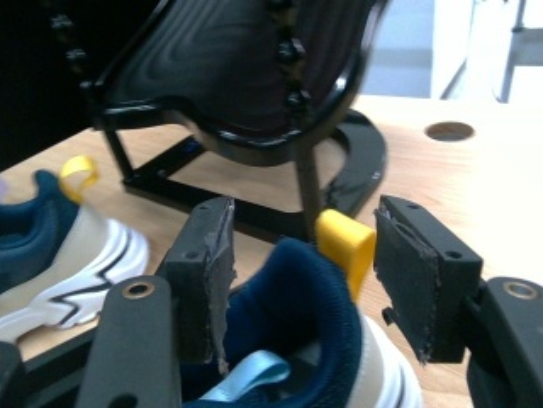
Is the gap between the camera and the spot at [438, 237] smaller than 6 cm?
no
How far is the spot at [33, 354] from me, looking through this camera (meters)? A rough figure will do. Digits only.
0.26
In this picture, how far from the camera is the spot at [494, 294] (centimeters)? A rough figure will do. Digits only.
6
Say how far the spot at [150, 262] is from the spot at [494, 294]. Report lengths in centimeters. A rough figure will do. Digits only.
29
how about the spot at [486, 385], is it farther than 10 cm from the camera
no
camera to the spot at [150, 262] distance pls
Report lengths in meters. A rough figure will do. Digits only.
0.32
